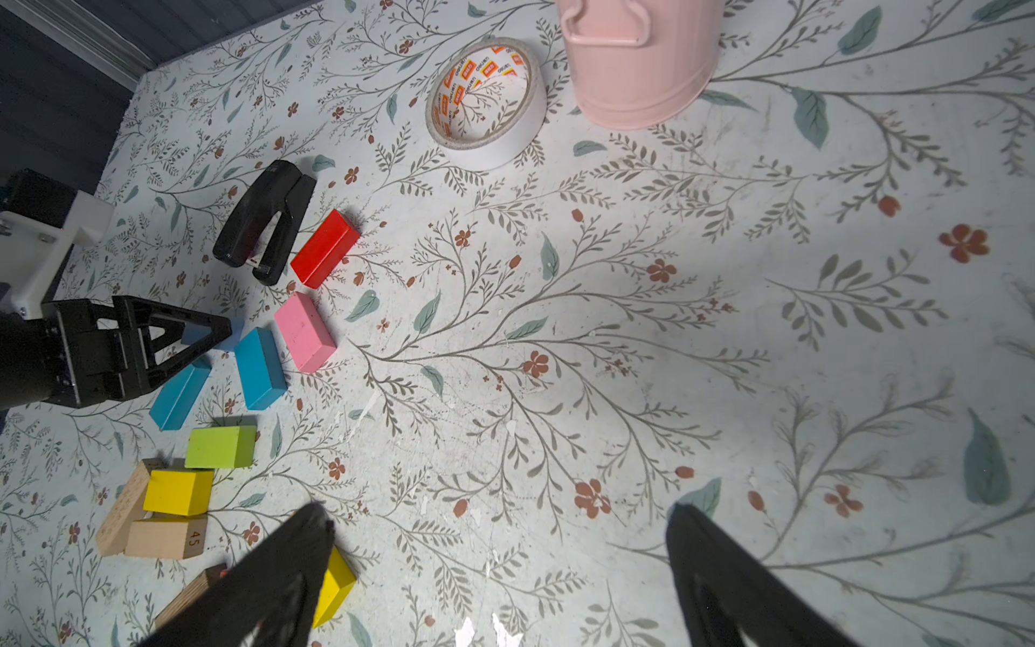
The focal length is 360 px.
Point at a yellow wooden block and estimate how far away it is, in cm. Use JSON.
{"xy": [178, 488], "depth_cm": 29.6}
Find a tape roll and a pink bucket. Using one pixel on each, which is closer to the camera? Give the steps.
Tape roll: at (487, 97), depth ≈ 29.8 cm
Pink bucket: at (641, 46), depth ≈ 18.8 cm
Compare the depths: 18.8 < 29.8
Closer: pink bucket
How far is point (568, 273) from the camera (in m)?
0.234
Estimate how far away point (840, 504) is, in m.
0.161
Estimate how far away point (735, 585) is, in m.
0.070
